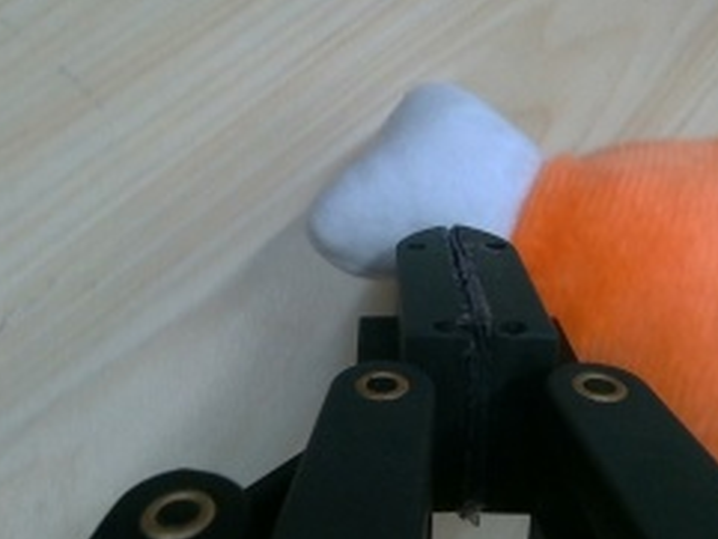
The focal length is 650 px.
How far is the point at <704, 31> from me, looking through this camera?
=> I'd estimate 173 millimetres.
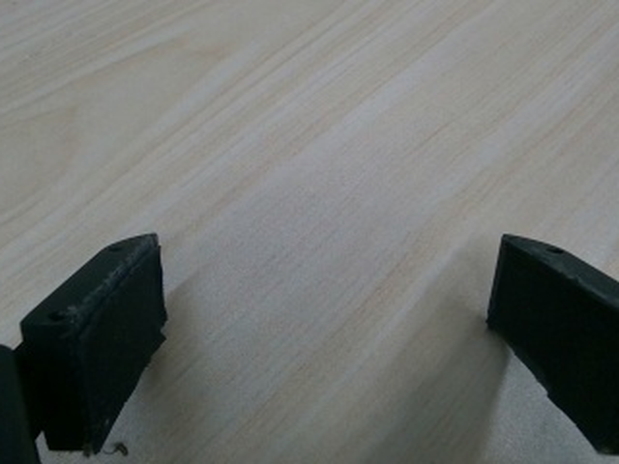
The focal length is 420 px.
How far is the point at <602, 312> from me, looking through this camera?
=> I'd estimate 68 millimetres.
